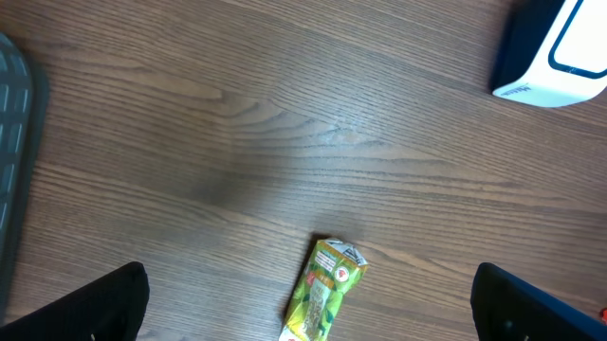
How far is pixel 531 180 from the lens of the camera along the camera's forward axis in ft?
1.291

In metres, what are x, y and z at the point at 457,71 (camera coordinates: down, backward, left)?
(-0.118, -0.360, -0.179)

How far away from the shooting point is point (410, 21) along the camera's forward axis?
0.345 metres

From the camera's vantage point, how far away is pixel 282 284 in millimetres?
365

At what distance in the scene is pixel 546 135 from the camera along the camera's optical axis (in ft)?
1.273

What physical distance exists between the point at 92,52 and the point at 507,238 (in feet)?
1.739

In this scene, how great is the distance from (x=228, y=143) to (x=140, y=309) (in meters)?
0.257

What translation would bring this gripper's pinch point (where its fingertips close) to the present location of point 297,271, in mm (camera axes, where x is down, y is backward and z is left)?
(85, -270, 9)

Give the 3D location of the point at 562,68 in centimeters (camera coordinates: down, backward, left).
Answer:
(-10.2, -30.2, -25.6)

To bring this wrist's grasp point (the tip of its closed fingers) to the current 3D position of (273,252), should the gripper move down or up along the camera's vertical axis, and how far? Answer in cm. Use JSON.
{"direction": "down", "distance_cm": 6.0}

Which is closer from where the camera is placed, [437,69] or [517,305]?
[517,305]

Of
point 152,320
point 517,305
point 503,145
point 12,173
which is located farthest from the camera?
point 503,145

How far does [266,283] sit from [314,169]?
0.146 meters

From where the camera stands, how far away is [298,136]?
0.344 metres

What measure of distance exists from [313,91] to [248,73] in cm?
7.2

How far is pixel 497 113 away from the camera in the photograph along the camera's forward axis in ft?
1.228

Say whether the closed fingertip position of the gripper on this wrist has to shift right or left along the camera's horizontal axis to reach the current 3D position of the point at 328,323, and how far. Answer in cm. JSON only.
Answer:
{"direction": "right", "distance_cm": 2.6}

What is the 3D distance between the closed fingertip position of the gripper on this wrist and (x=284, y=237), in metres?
0.266

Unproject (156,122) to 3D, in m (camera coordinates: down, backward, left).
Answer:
(-0.051, -0.321, 0.157)

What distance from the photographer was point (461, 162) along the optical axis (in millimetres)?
376

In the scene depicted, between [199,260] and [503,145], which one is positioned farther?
[503,145]

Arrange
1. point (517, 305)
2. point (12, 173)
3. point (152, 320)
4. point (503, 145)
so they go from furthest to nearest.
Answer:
1. point (503, 145)
2. point (152, 320)
3. point (12, 173)
4. point (517, 305)

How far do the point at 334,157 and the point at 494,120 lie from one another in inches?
8.10

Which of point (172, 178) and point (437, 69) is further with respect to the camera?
point (437, 69)

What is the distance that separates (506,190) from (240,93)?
35.0cm

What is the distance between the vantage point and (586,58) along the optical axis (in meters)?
0.301

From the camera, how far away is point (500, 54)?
1.194 feet
